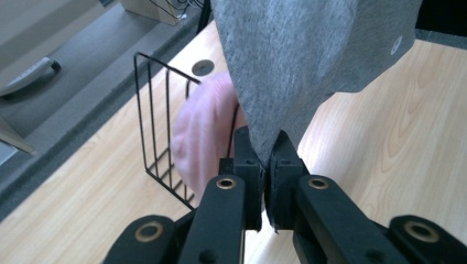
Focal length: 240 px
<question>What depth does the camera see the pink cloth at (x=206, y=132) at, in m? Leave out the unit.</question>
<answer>0.203</answer>
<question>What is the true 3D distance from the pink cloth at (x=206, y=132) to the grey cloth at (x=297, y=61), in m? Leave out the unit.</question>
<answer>0.128</answer>
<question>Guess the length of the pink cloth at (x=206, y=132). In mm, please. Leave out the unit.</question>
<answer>117</answer>
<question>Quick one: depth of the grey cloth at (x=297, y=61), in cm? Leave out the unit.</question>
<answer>8.7</answer>
